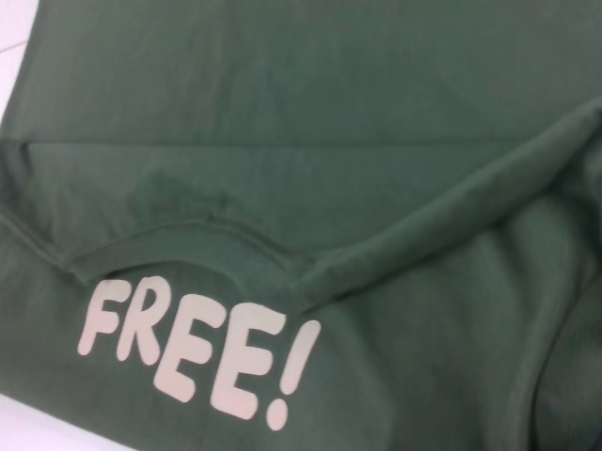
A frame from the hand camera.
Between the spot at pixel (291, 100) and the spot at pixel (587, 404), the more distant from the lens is the spot at pixel (291, 100).
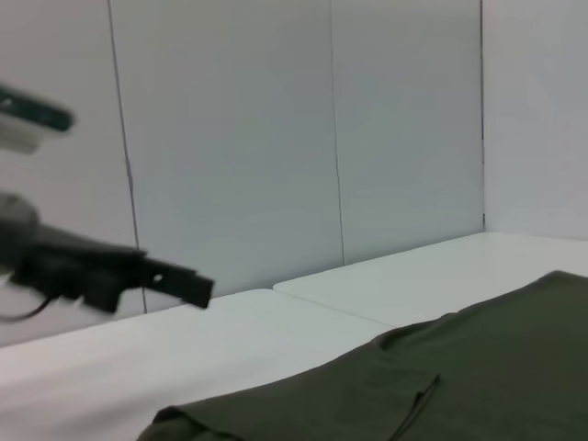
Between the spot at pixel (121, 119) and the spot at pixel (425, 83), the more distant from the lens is the spot at pixel (425, 83).
